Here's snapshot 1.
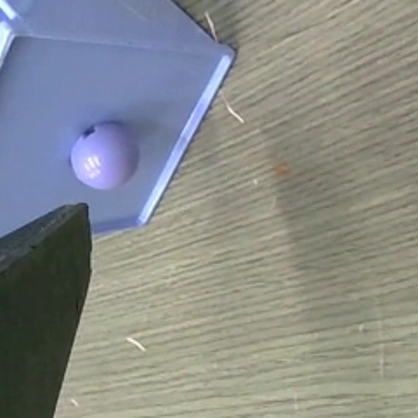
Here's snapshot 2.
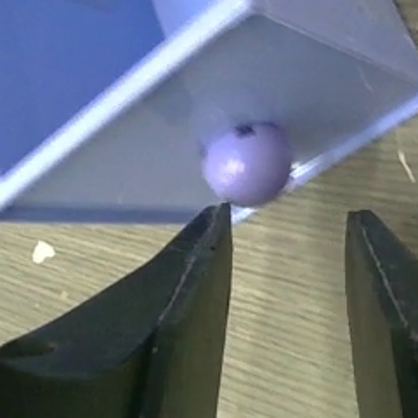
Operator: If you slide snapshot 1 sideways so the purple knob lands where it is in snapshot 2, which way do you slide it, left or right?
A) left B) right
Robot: B
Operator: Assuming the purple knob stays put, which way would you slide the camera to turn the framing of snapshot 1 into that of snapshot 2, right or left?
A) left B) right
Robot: A
